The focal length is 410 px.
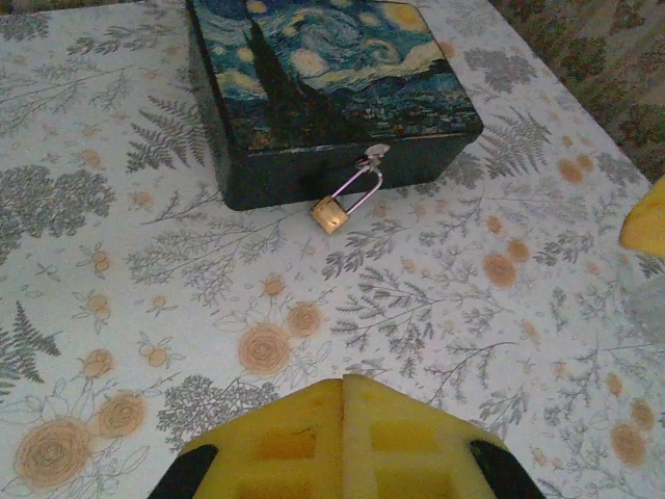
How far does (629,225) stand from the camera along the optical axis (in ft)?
0.566

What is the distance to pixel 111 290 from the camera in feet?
1.001

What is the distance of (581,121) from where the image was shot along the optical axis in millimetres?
599

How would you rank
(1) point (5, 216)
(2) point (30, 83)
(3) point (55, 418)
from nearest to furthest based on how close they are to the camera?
(3) point (55, 418), (1) point (5, 216), (2) point (30, 83)

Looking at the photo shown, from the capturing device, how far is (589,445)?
1.224ft

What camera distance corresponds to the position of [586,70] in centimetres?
64.5

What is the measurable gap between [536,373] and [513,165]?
10.13 inches

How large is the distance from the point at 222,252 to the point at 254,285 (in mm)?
39

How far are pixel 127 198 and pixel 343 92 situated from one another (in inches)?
8.05

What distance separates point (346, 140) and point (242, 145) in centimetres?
8.4

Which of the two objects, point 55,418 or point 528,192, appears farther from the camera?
point 528,192

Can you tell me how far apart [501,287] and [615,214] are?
0.792 feet

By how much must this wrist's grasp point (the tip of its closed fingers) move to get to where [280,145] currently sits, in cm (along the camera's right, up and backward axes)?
(-4.4, 11.3, -20.9)

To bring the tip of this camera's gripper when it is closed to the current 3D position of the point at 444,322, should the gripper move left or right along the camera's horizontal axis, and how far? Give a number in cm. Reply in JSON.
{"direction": "right", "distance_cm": 10.0}

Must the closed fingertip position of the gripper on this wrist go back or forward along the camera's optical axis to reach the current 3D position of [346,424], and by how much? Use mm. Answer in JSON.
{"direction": "back", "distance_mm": 24}

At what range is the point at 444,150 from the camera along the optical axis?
15.30 inches

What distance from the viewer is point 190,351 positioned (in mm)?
304

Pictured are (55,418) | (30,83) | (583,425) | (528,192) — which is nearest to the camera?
(55,418)

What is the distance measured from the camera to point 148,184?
350 millimetres

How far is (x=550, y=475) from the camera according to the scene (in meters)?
0.349

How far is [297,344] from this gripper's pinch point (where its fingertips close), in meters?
0.244

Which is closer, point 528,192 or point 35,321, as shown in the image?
point 35,321

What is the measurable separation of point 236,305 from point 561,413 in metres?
0.318

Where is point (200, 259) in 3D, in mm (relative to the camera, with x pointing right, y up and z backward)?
(-113, -8, -336)

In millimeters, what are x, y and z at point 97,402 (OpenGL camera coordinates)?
(-163, -104, -272)

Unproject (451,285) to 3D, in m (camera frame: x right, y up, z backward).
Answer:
(0.115, -0.035, -0.402)

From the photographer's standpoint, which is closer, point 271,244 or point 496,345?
point 271,244
